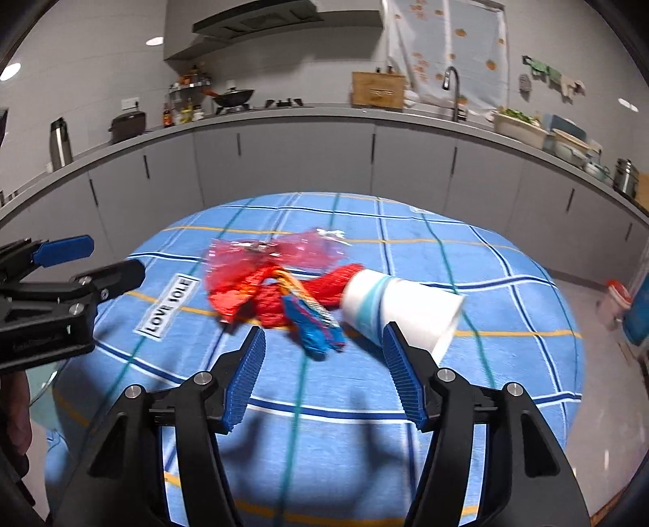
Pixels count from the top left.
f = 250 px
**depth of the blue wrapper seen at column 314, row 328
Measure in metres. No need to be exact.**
0.19 metres

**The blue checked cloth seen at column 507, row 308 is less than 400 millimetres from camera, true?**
yes

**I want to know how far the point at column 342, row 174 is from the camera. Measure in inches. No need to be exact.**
52 inches

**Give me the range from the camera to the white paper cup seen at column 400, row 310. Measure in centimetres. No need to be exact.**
17 centimetres

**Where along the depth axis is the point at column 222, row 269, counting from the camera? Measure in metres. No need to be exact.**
0.21 metres

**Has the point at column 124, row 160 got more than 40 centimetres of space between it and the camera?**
yes

